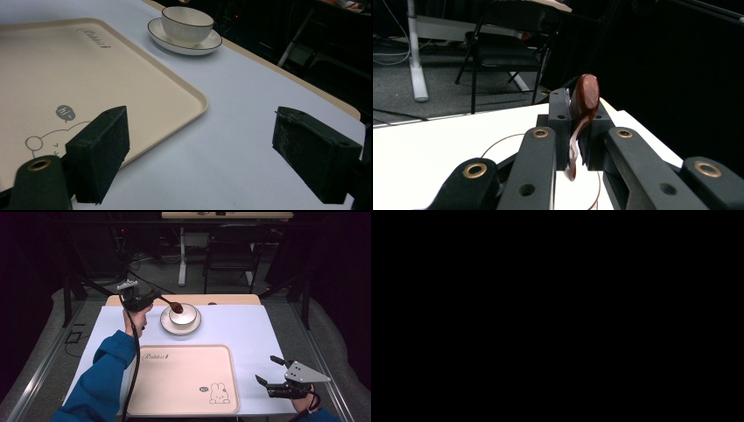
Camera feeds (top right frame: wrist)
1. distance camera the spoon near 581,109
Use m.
Approx. 0.077 metres
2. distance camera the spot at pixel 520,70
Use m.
Approx. 1.110 metres
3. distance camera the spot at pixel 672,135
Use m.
Approx. 1.075 metres
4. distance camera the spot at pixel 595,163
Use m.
Approx. 0.088 metres
